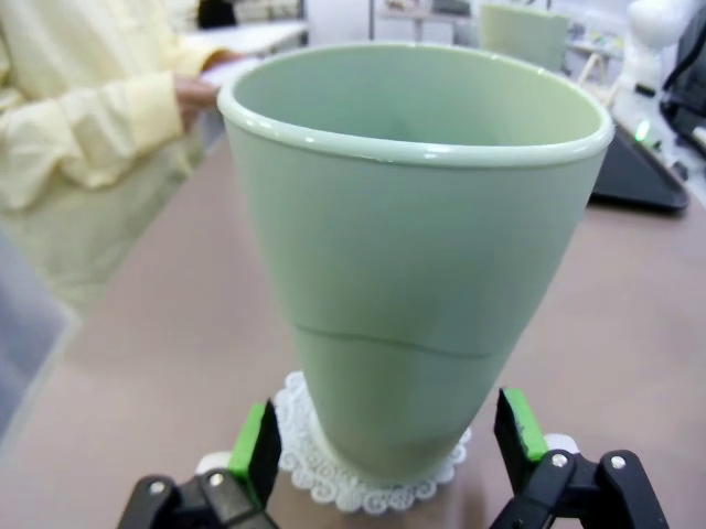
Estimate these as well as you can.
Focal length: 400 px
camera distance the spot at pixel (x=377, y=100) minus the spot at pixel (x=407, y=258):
52 mm
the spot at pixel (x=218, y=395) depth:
200 mm
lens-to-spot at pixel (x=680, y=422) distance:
168 mm
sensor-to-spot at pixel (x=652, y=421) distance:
173 mm
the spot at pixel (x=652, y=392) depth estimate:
187 mm
